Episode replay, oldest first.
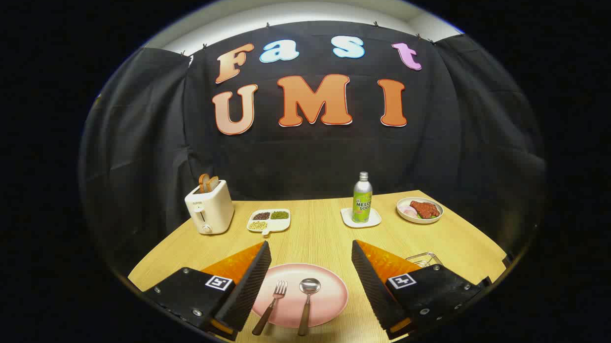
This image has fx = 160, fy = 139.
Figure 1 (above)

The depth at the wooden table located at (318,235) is 456 mm.
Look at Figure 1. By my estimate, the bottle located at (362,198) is 465 mm from the camera.
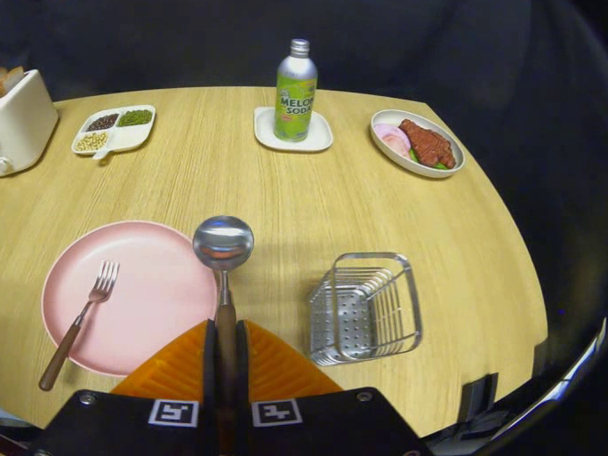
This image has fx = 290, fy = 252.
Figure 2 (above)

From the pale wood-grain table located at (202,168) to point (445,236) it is 377 mm.
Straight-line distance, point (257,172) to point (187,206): 119 mm.
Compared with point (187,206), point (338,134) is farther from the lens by 149 mm.
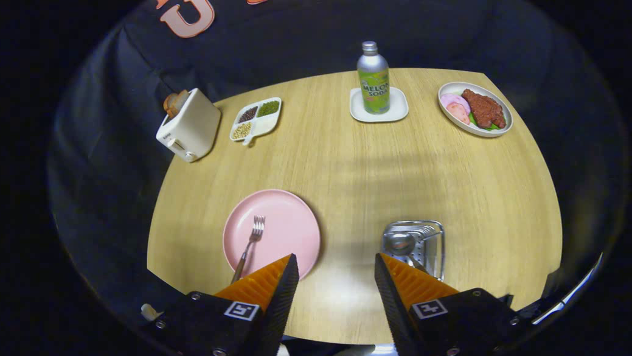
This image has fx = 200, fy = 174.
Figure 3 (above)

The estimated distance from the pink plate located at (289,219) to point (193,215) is 281 mm.
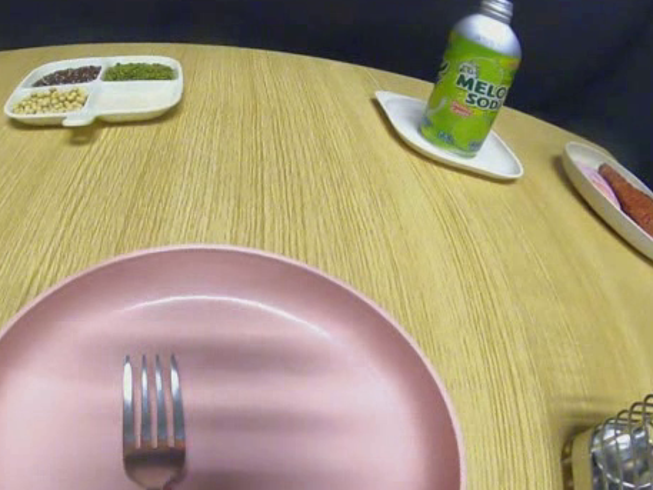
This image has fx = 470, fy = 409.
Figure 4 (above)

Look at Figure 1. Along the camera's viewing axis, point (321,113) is 703 mm out.
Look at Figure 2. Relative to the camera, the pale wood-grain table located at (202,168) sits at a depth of 401 mm.
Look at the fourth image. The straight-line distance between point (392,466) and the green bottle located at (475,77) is 338 mm.
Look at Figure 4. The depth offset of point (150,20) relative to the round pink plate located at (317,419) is 395 mm.
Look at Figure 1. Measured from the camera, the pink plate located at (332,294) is 221 mm away.
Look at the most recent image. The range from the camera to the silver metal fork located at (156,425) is 148 mm.
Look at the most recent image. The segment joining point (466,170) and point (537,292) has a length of 148 mm.
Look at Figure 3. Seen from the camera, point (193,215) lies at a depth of 432 mm.
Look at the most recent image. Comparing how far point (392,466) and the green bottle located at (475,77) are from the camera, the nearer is point (392,466).
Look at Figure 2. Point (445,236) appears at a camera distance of 391 mm.
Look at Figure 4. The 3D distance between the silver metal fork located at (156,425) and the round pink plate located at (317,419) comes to 68 mm.
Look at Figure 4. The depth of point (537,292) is 305 mm.
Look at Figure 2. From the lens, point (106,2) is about 347 mm away.
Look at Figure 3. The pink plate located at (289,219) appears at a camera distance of 346 mm.
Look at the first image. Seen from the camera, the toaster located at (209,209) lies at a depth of 427 mm.
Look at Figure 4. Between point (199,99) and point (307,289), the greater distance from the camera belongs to point (199,99).
